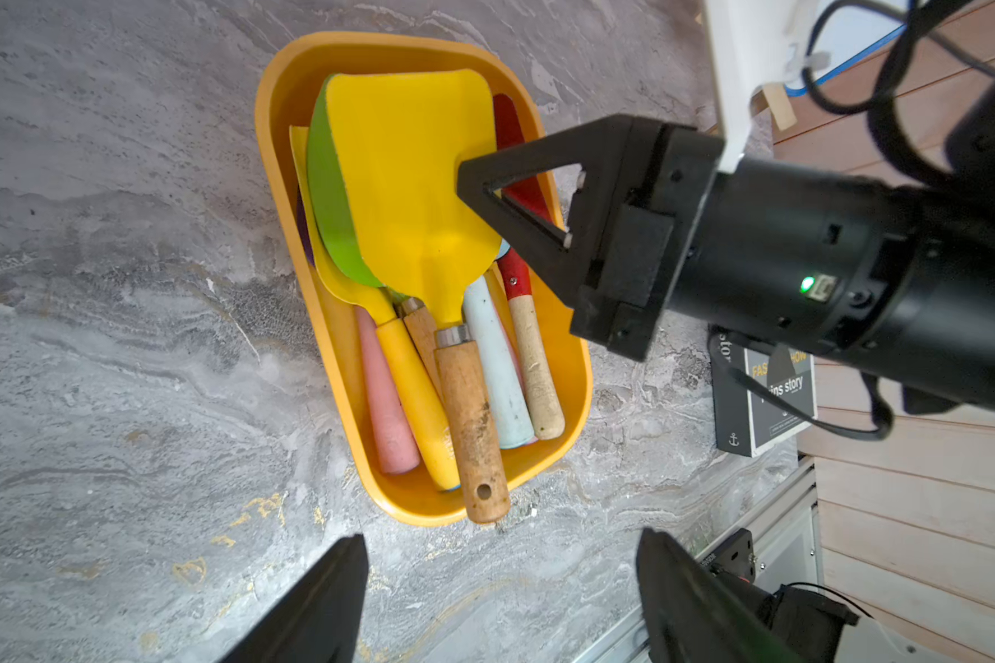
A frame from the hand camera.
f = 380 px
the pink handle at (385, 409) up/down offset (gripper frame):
Down 4.9 centimetres.
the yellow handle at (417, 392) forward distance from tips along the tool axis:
11.6 centimetres.
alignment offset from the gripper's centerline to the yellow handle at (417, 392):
Left 4.8 centimetres, down 3.7 centimetres.
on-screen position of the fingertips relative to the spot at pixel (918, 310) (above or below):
Below.
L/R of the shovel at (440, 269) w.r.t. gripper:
Left.
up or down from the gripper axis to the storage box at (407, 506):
Down.
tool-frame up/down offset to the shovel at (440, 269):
Up 3.8 centimetres.
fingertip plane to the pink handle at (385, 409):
11.7 centimetres.
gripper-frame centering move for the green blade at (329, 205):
Left 7.5 centimetres, up 6.1 centimetres.
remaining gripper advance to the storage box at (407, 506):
7.9 centimetres.
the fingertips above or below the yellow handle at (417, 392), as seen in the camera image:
Below.
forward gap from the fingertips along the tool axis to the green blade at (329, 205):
10.7 centimetres.
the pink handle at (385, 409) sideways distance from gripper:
Left 6.8 centimetres.
